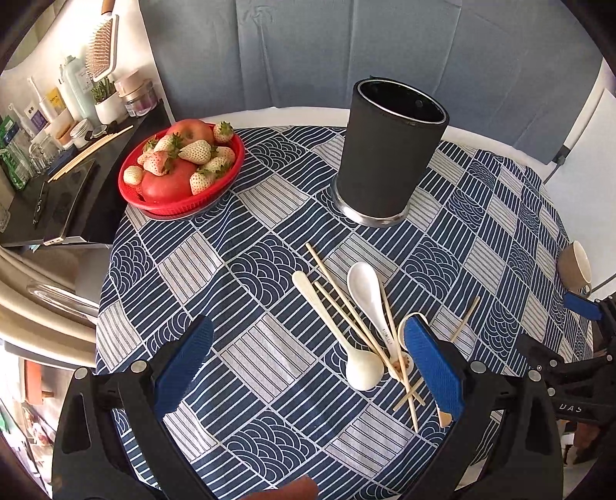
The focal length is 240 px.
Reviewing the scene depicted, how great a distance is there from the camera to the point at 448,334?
9.43 inches

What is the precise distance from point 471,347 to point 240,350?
0.907ft

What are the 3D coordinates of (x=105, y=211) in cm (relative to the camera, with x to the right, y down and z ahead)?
(-31.4, -6.0, 26.7)

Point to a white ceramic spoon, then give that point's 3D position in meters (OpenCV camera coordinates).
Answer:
(369, 296), at (0.068, 0.050, 0.248)

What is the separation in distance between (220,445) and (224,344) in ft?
0.39

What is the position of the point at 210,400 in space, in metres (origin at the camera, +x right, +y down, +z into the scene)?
(-0.102, 0.158, 0.198)

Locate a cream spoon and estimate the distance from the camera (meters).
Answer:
(339, 339), 0.234 meters

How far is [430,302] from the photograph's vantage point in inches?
10.20

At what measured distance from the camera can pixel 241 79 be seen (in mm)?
364

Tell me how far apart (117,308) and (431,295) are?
15.96 inches

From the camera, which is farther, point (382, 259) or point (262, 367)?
point (382, 259)

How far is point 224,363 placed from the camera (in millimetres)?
219

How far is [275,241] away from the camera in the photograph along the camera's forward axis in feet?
0.95

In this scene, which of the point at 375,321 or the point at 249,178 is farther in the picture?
the point at 249,178

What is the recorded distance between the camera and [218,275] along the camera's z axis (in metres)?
0.26

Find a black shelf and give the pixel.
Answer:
[96,208]

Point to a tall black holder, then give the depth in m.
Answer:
(389, 150), 0.205 m

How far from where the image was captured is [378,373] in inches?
8.36

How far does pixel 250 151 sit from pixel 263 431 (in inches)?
15.69

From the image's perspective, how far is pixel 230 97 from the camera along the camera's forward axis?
15.69 inches

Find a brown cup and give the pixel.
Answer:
(575, 265)

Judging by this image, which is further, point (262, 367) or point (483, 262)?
point (483, 262)
